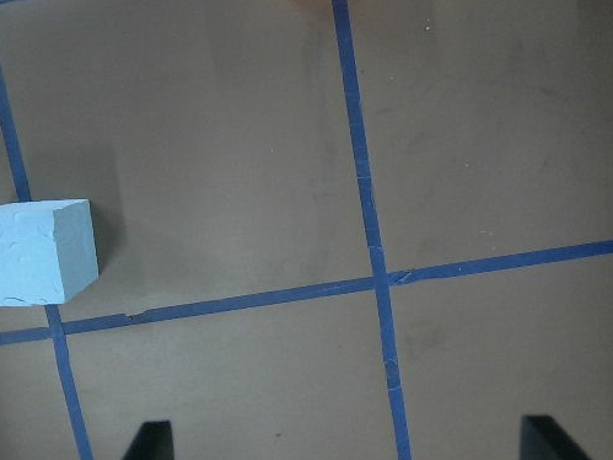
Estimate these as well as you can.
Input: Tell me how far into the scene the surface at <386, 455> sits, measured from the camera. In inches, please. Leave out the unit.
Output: 17.3
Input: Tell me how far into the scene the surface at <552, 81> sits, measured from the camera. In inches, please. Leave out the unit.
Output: 15.1
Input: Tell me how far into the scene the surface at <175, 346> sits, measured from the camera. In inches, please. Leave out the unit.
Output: 16.8
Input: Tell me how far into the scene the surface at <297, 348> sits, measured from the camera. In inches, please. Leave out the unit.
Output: 16.7
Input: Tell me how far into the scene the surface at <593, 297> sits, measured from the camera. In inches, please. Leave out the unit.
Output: 16.2
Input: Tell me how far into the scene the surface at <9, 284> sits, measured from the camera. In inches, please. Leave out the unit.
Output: 14.1
